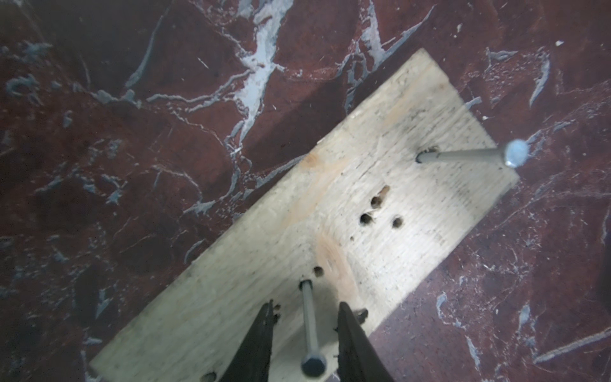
* **tool tip to the nail at (512, 153):** 0.09 m.
* **the wooden board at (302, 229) distance along gripper axis:** 0.02 m.
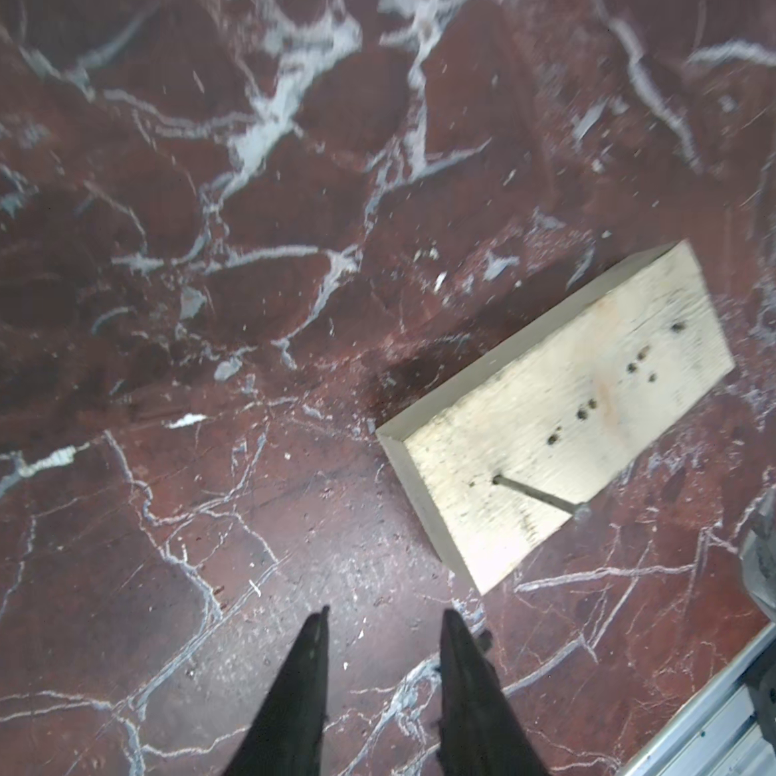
* **tool tip to the pale wooden board at (478, 431):** 0.12 m.
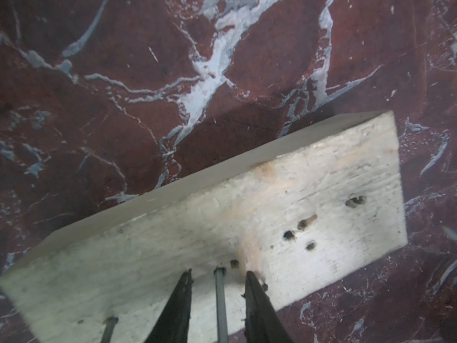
* **tool tip to the wooden board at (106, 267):** 0.05 m.
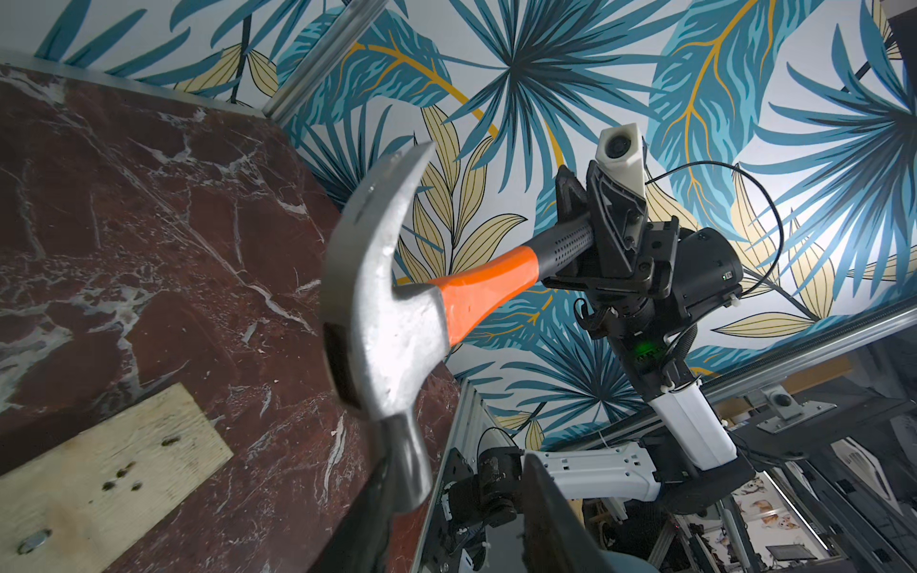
* **tool tip to the wooden block at (100, 488):** 0.28 m.
